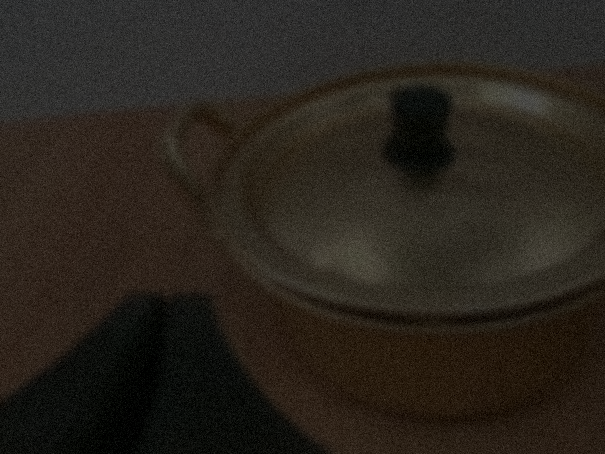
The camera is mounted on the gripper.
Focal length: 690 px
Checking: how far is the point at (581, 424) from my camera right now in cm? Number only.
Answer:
26.1
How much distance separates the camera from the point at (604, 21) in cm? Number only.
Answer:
45.7
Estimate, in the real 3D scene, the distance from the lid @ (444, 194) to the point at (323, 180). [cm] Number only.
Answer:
4.8
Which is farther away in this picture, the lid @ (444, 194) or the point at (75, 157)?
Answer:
point at (75, 157)
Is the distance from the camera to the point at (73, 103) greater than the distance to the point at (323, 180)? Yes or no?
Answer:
yes
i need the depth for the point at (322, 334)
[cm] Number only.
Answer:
24.5
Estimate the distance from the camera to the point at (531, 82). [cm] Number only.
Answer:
31.0
